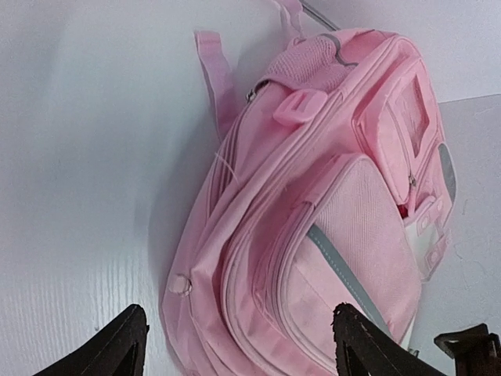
If I crop the image to keep only what lies right of the gripper, will the grey reflective strip @ 338,264 still be in the crop? Format: JSON Answer: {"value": "yes"}
Should the camera swing left or right to carry the grey reflective strip @ 338,264 away from the centre of the view? Format: JSON Answer: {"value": "left"}
